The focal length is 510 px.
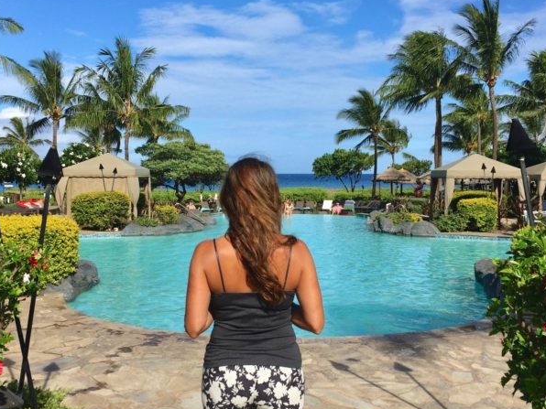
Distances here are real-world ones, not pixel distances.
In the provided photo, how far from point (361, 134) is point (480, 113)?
27.8ft

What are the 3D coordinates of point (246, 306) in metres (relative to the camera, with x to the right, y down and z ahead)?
(-0.10, 0.39, 1.93)

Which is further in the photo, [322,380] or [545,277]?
[322,380]

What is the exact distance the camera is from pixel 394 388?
4520mm

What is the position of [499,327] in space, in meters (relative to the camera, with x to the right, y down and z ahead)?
(1.11, 0.60, 2.54)

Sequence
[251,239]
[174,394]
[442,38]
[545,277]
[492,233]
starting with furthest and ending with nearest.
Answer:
[442,38] → [492,233] → [174,394] → [545,277] → [251,239]

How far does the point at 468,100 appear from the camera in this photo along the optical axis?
32098 mm

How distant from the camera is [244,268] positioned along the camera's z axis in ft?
6.26

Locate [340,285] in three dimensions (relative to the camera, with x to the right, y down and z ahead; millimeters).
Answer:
(1484, 1785, 11345)

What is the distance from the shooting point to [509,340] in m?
2.57

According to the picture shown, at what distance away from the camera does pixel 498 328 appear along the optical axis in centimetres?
254

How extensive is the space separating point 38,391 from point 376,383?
113 inches

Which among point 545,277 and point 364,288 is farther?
point 364,288

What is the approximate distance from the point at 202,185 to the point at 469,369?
25.9 metres

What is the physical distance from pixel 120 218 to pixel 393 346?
605 inches

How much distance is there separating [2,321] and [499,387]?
4.06 metres

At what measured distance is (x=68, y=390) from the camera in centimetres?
429

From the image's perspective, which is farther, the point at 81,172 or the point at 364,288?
the point at 81,172

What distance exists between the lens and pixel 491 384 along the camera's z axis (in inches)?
182

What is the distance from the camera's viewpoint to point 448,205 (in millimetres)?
20362

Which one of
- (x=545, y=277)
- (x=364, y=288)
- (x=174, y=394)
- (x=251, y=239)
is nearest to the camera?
(x=251, y=239)

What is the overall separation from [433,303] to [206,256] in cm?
850

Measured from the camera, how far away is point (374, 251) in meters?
15.8
